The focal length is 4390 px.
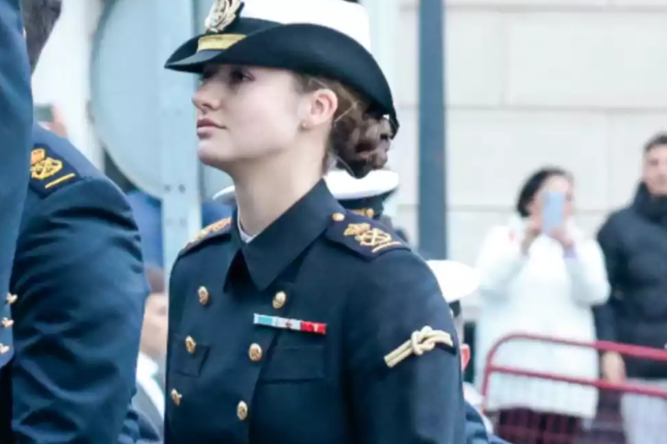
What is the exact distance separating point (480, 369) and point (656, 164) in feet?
3.82

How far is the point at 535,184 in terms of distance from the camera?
17488mm

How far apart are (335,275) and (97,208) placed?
2.77 feet

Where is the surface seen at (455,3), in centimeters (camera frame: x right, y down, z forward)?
(61, -109, 2183)

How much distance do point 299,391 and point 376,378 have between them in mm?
171

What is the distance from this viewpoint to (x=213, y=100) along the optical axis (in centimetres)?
703

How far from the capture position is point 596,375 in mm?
16474

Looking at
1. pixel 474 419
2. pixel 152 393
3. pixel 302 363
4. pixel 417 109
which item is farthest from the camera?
pixel 417 109

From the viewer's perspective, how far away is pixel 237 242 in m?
7.24

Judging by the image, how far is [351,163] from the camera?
738cm

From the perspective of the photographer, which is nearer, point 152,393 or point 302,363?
point 302,363

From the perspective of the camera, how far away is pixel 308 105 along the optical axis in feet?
23.5

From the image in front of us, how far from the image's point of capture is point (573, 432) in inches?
646

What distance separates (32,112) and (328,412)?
52.8 inches

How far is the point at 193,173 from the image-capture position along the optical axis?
10834 mm

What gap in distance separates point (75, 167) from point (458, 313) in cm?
250

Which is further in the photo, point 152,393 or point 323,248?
point 152,393

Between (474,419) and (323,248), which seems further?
(474,419)

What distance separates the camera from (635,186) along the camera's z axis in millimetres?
21679

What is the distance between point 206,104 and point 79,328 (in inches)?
25.9

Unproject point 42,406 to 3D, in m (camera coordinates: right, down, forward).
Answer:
(-0.49, 0.31, 7.42)

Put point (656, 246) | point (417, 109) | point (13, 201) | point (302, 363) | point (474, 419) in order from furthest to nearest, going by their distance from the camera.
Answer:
1. point (417, 109)
2. point (656, 246)
3. point (474, 419)
4. point (302, 363)
5. point (13, 201)

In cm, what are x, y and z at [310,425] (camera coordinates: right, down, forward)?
(-4, 32, 680)
